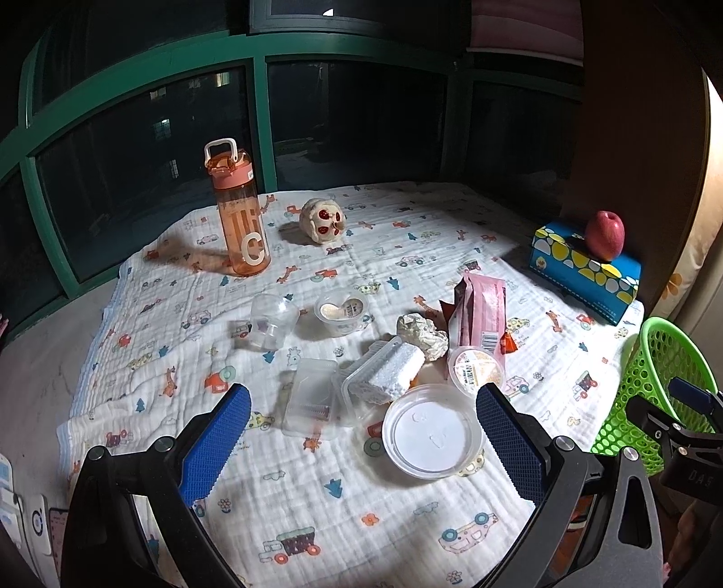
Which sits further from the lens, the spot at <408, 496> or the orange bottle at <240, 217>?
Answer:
orange bottle at <240, 217>
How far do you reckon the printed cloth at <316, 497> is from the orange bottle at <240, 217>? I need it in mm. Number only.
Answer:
393
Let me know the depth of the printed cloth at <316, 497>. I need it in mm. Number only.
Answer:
203
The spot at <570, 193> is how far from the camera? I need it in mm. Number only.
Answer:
452
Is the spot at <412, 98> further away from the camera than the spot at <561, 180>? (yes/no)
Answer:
yes
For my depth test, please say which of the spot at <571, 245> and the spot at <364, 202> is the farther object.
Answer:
spot at <364, 202>
